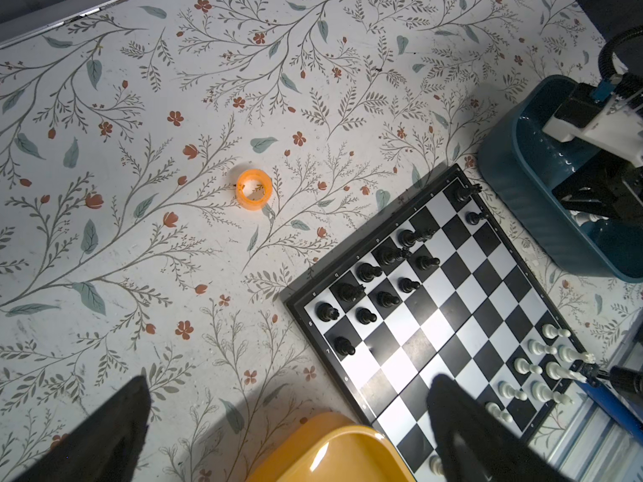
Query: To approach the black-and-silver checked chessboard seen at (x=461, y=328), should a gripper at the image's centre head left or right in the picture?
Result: right
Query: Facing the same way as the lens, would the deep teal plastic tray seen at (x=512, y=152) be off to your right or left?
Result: right
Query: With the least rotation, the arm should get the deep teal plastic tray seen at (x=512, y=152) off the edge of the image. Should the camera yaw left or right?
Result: left
